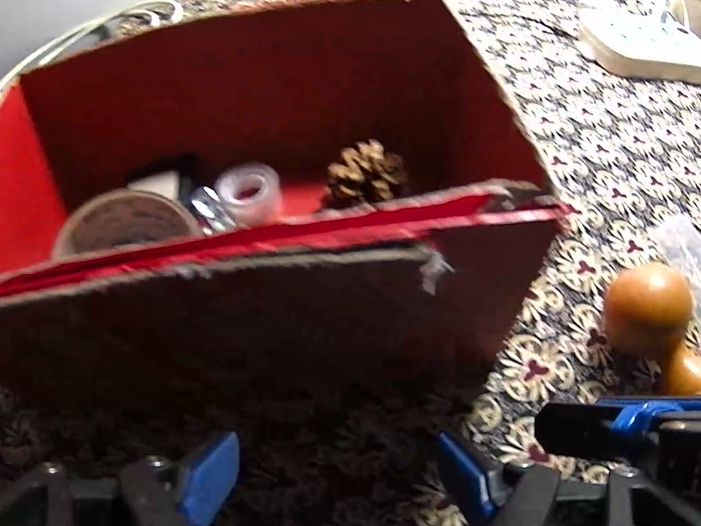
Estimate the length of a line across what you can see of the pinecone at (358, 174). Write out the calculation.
True span ≈ 5.0 cm
Edge pixels: (327, 177), (405, 170)
Apparent span = √((405 − 327)² + (177 − 170)²) = 78 px
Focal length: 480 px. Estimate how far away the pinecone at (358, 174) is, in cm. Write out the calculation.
Depth = focal length × true span ÷ apparent span = 480 × 5.0 ÷ 78 = 30.8 cm
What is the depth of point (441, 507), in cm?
22.9
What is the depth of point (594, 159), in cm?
33.7
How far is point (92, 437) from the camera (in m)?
0.26
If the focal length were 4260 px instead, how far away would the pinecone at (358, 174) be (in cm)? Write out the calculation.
Depth = focal length × true span ÷ apparent span = 4260 × 5.0 ÷ 78 = 273.1 cm
